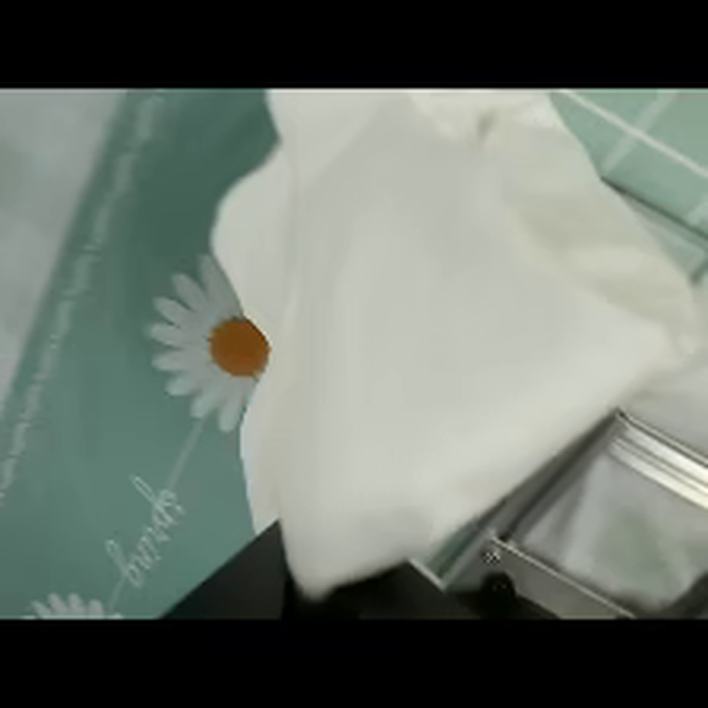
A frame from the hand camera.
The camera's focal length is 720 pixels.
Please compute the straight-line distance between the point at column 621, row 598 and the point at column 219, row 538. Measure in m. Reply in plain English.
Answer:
Around 0.276 m.
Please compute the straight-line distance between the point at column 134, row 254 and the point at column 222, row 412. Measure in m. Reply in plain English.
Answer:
Around 0.121 m.
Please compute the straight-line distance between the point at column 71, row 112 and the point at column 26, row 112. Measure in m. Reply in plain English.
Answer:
Around 0.032 m.
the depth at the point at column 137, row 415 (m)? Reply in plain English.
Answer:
Approximately 0.521 m.
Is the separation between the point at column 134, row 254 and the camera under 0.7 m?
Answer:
Yes
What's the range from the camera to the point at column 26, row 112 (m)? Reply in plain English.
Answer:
About 0.475 m from the camera.
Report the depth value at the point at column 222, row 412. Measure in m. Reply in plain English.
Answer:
I'd say 0.499 m.
